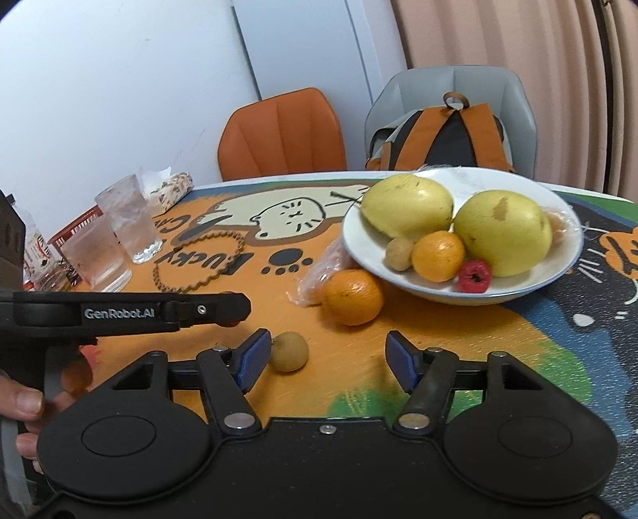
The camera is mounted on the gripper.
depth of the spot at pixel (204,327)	9.6 inches.
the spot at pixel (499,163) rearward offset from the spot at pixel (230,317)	13.5 inches.
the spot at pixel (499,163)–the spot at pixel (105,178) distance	40.0 inches.
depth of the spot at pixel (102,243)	12.3 inches.
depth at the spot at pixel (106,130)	25.0 inches.
